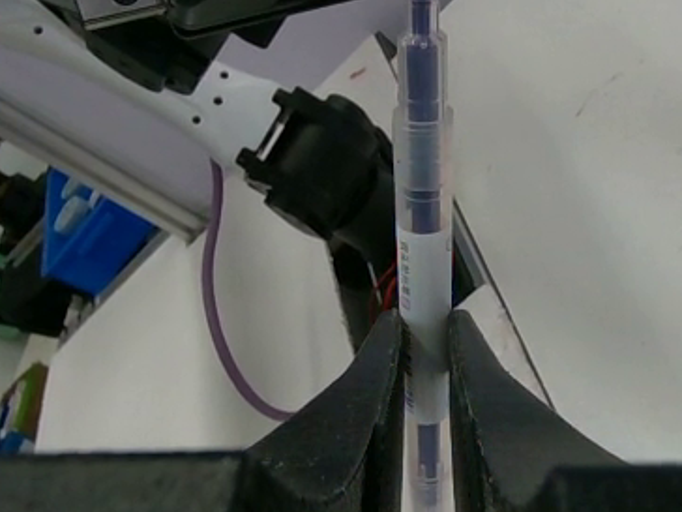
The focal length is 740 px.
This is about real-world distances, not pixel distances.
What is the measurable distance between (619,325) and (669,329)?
1.23 inches

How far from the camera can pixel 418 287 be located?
0.447 feet

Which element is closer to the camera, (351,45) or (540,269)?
(540,269)

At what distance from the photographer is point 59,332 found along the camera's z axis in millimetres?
1986

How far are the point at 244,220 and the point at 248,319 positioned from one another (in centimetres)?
14.0

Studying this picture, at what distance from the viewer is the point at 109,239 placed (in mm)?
1108

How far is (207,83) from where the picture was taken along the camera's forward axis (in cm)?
47.7

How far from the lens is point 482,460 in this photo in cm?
7.7

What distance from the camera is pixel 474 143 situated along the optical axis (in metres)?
0.579

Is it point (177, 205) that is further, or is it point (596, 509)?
point (177, 205)

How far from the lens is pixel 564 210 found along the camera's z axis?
0.475m

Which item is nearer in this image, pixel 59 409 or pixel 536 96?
pixel 536 96

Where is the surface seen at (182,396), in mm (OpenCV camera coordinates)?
(-146, 131, 724)

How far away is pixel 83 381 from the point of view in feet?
3.008

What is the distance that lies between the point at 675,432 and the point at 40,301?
1687 mm

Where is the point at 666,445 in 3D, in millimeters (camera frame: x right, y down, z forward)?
(161, 94, 353)

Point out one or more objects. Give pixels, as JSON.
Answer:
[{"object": "clear pen", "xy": [426, 38]}]

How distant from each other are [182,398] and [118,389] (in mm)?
143
